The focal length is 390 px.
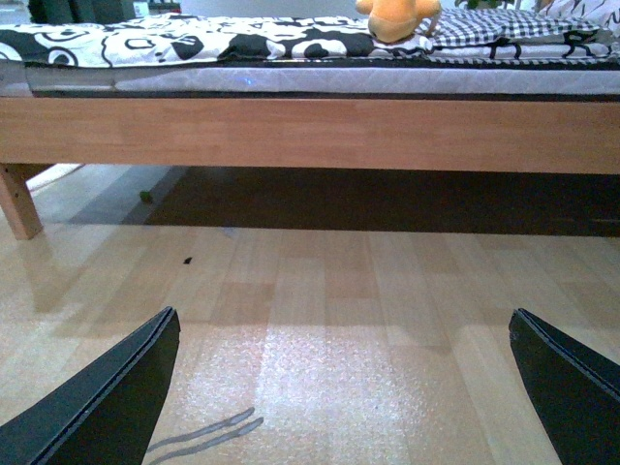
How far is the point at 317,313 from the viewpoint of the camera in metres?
0.880

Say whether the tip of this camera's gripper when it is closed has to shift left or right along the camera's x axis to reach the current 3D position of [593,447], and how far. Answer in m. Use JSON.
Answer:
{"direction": "right", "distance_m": 0.048}

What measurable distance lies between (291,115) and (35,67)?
60.9 cm

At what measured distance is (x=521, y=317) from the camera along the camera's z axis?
0.096 m

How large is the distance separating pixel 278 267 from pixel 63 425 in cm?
96.6

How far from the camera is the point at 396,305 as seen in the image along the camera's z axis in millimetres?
903

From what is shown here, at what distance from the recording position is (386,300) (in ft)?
3.006

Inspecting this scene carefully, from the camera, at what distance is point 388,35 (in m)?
0.893

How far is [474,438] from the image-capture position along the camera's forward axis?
60.2 centimetres

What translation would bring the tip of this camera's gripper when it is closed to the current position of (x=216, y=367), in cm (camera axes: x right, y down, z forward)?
(-18.9, 23.0, 64.1)

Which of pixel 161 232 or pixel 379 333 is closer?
pixel 379 333

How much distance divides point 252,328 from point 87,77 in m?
0.697

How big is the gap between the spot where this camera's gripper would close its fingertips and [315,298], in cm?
83.2

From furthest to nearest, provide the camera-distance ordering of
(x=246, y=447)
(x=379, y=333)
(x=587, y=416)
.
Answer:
(x=379, y=333), (x=246, y=447), (x=587, y=416)

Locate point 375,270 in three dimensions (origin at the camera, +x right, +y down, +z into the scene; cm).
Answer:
(17.1, 8.9, 101.5)

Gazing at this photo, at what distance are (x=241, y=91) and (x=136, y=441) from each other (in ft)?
2.957

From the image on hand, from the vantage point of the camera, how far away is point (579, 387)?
77mm

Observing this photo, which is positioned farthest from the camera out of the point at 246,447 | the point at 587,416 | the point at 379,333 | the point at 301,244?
the point at 301,244

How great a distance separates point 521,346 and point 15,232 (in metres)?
1.357

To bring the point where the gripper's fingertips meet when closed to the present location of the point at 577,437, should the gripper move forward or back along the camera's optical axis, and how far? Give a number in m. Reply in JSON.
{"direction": "back", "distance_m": 0.021}

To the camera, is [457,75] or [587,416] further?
[457,75]

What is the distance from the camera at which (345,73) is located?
864 millimetres

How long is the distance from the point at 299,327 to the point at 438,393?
0.307m

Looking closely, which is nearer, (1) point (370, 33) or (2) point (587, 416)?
(2) point (587, 416)

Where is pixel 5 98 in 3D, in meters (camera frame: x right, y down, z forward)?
(-0.713, -0.325, 0.894)

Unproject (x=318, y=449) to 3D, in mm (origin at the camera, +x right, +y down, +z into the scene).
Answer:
(12, 329, 592)

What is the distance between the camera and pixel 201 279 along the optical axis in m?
0.980
